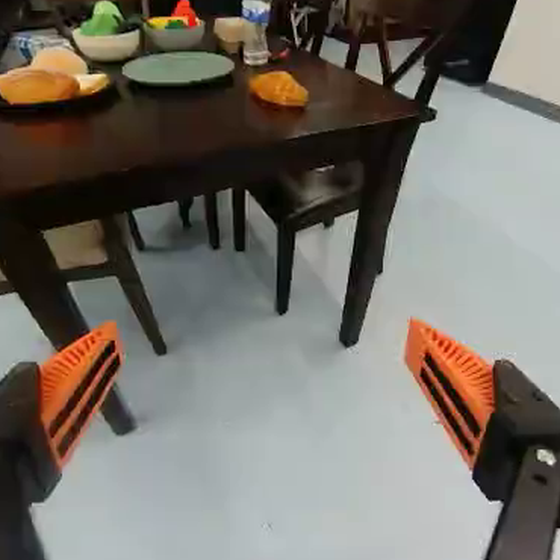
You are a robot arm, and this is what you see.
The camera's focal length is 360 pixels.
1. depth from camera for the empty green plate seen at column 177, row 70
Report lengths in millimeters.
About 835 millimeters.
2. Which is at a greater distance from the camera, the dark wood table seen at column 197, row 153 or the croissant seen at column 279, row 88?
That's the croissant.
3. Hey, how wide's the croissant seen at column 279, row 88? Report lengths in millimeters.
roughly 71 millimeters
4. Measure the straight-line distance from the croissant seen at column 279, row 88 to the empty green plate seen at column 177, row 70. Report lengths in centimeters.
Approximately 31.2 centimeters.
